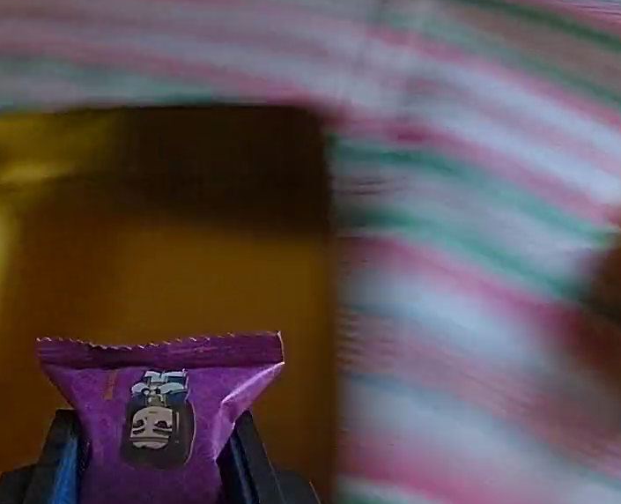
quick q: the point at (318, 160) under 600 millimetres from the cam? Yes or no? yes
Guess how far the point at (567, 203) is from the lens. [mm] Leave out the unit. 283
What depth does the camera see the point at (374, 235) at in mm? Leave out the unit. 260
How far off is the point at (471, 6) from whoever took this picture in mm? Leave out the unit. 376
